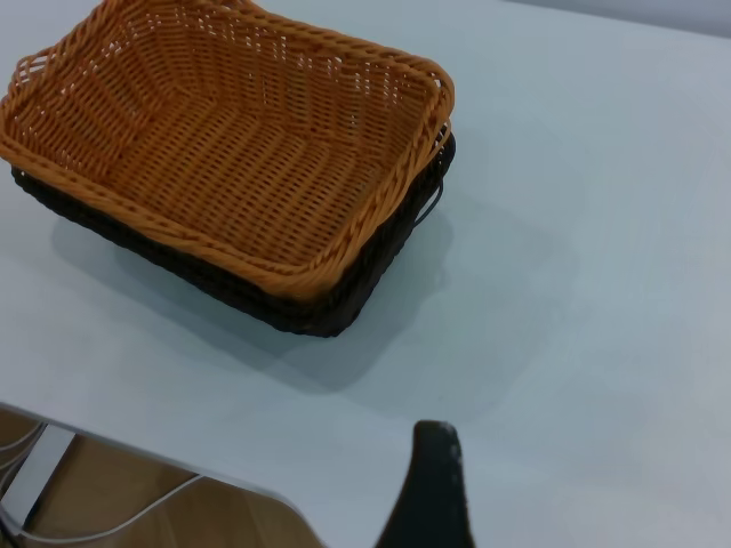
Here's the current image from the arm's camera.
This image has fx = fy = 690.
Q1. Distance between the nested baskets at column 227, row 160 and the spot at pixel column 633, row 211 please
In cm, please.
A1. 33.8cm.

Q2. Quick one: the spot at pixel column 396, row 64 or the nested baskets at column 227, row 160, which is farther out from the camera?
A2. The nested baskets at column 227, row 160.

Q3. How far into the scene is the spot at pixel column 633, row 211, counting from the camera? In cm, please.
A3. 58.0cm.

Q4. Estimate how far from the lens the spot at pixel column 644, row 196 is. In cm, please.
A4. 58.8cm.

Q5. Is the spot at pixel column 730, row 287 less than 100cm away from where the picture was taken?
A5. Yes.

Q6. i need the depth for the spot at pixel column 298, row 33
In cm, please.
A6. 51.4cm.

